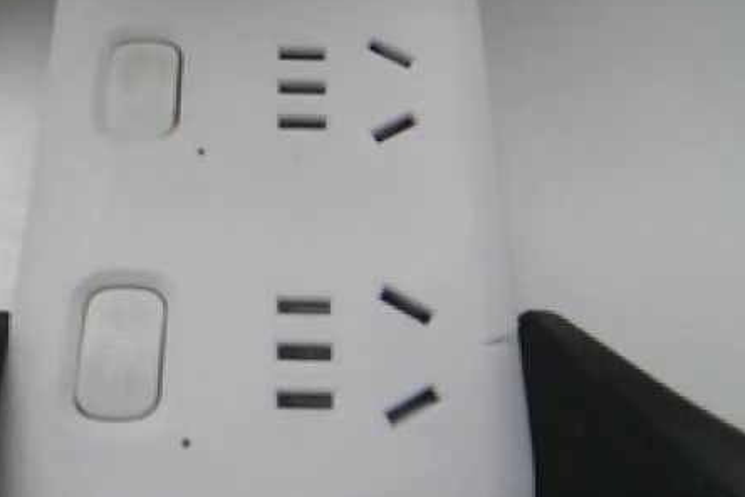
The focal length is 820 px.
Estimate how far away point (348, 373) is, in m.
0.110
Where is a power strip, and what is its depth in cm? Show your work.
Position in the image: (232, 224)
Edge pixels: (27, 220), (500, 220)
Size in pixels = 500 - 27 = 473 px
Real size ≈ 6.9 cm
Distance from the camera = focal length · real size / size in pixels = 820 · 6.9 / 473 = 12.0 cm
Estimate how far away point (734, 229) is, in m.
0.154
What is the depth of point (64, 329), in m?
0.112
